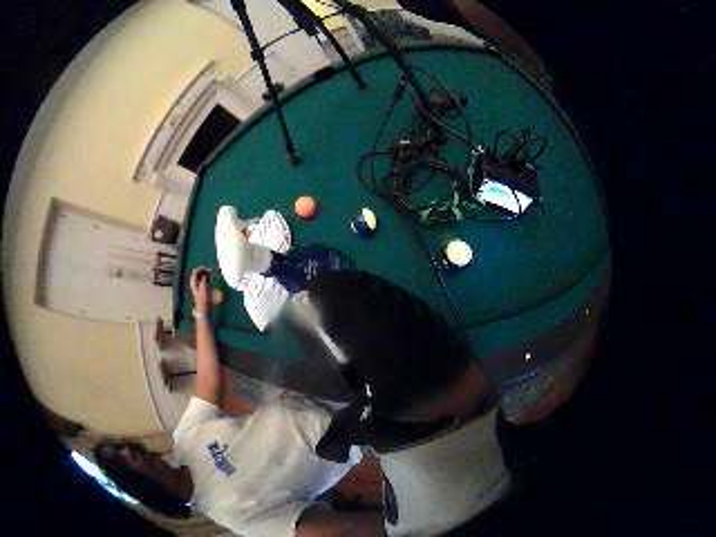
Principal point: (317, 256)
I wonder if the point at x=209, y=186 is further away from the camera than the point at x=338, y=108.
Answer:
yes
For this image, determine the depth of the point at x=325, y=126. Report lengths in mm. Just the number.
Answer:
534
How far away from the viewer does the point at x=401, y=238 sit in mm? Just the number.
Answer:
342
